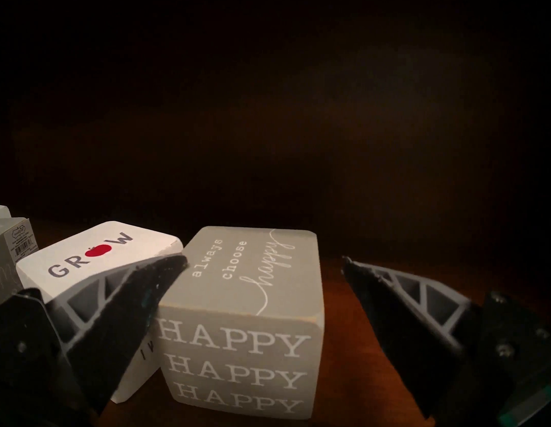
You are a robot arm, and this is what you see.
**Question:** Compute the depth of the spot at pixel <177, 415> in camera coordinates. (Unit: meters) Leave out the unit.
**Answer:** 0.114

**Question:** Tell me: the spot at pixel <427, 103> or the spot at pixel <242, 150>, which is nearer the camera?
**Answer:** spot at pixel <427, 103>

**Question:** Quick check: how far is the spot at pixel <132, 304> from the spot at pixel <427, 103>? (Unit: meters) Leave out the unit.
**Answer:** 0.292

**Question:** Who is nearer to the camera, the spot at pixel <226, 423> or the spot at pixel <103, 133>?
**Answer:** spot at pixel <226, 423>

**Question:** Order the spot at pixel <384, 157> and the spot at pixel <132, 304> by distance to the camera: which is closest?
**Answer:** spot at pixel <132, 304>

